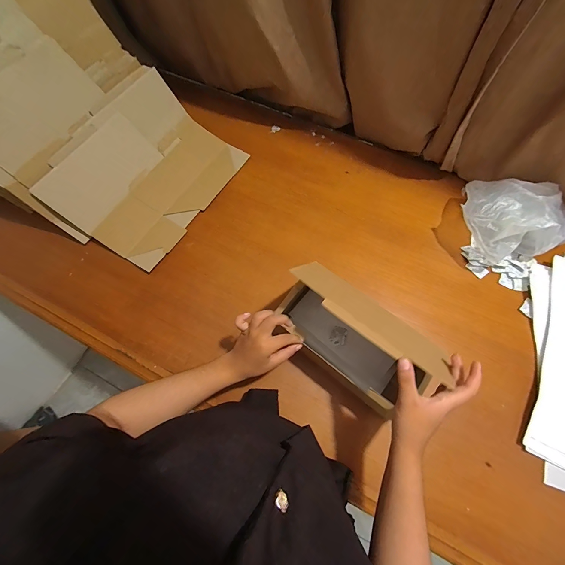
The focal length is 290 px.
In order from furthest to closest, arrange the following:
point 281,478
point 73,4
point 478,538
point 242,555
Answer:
point 73,4 → point 478,538 → point 281,478 → point 242,555

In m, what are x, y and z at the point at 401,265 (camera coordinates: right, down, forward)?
(0.271, -0.038, 0.652)

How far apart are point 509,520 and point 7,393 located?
1.54 metres

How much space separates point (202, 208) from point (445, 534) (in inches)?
30.78

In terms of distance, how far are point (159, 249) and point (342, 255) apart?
423 mm

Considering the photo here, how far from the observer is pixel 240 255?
0.67m

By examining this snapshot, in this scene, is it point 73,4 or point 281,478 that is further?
point 73,4

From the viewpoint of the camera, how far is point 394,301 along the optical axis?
62.3cm

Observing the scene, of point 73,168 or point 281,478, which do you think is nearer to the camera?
point 281,478

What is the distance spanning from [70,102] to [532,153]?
95.6cm

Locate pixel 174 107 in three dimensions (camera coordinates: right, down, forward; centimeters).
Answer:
(-27.8, -44.9, 73.6)

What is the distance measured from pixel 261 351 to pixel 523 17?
1.990ft

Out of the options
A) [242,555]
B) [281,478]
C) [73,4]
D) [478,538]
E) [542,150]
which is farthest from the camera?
[73,4]

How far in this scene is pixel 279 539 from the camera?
20.8 cm

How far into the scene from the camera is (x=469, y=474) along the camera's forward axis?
0.49 metres

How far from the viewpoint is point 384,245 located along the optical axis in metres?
0.67

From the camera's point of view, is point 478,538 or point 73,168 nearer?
point 478,538

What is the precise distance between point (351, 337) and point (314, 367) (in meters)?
0.10

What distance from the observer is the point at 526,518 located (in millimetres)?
464

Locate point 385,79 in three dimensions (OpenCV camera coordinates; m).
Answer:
(0.221, -0.436, 0.614)

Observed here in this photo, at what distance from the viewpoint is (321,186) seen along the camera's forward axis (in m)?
0.73

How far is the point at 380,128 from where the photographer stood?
0.73 m

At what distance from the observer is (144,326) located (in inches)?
23.70
